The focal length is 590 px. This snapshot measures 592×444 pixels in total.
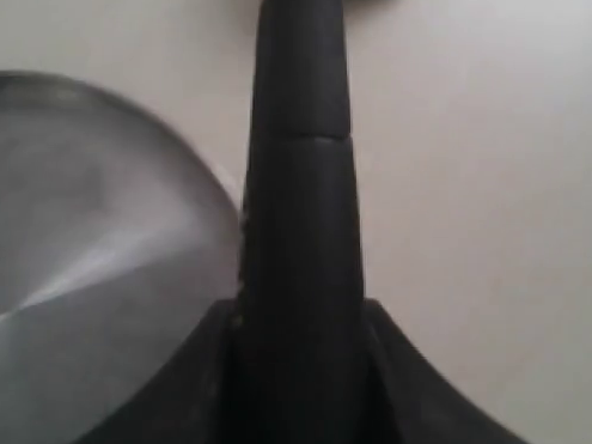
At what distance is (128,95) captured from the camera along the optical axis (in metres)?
0.34

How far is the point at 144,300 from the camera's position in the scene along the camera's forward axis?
319mm

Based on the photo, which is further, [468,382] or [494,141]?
[494,141]

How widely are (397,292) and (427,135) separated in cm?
9.8

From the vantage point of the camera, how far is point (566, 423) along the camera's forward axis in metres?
0.33

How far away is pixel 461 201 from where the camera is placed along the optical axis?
1.149 ft

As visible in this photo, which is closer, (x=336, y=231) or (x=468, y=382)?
(x=336, y=231)

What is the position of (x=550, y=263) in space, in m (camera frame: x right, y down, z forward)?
(0.147, 0.024, 0.345)

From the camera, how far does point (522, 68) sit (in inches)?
14.79

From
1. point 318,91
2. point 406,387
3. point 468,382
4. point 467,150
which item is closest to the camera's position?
point 406,387

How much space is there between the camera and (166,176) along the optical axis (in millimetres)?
330

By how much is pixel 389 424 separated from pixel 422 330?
25.8 centimetres

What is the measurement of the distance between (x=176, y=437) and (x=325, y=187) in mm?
47

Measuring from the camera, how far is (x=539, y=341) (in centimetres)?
33.4

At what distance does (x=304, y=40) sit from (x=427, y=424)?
0.242 feet

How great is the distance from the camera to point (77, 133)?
33.2cm

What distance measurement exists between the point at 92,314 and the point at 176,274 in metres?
0.05

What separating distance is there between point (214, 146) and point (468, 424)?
0.934 feet

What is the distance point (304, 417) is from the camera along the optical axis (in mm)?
86

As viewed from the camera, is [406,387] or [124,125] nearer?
[406,387]

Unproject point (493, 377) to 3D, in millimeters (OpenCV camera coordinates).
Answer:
(107, 83, 327)

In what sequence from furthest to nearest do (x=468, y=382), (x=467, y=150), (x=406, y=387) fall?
(x=467, y=150) → (x=468, y=382) → (x=406, y=387)

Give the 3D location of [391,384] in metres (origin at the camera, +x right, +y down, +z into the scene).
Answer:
(0.014, 0.023, 0.085)
